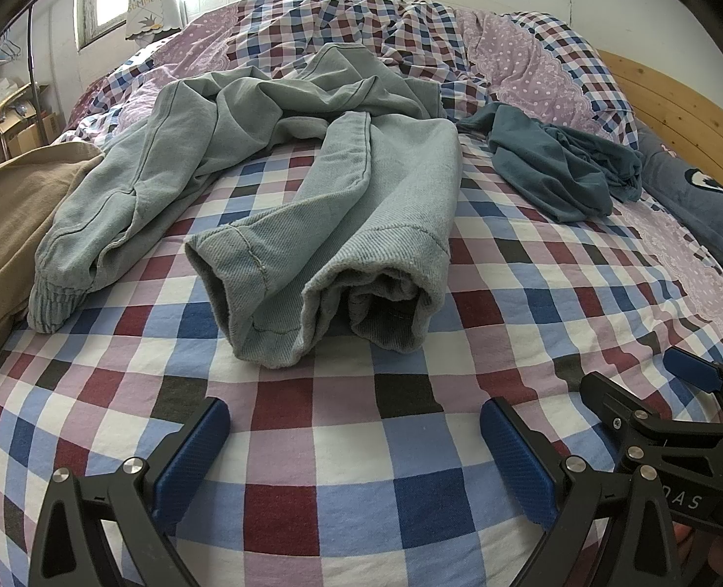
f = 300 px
The camera sees point (347, 276) at a depth of 0.097 metres.
Seen from the camera, point (419, 459) lies at a depth of 0.086 metres.
Point (383, 149) has a depth from the camera of 0.275 metres.
